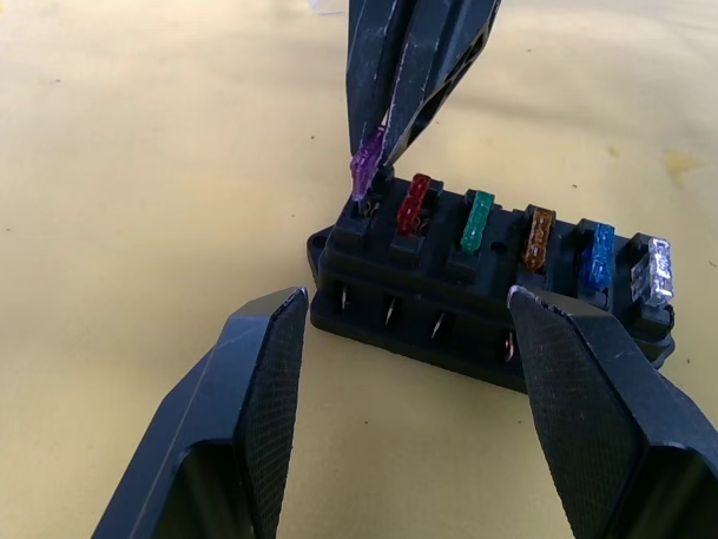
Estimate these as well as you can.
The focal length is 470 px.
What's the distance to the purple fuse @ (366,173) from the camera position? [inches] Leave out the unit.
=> 4.7
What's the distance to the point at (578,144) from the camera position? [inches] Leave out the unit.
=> 8.0
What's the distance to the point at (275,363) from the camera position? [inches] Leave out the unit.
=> 2.9
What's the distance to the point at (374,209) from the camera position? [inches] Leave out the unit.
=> 5.0
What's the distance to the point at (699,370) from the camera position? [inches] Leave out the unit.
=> 5.5
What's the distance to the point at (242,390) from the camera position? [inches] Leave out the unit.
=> 2.4
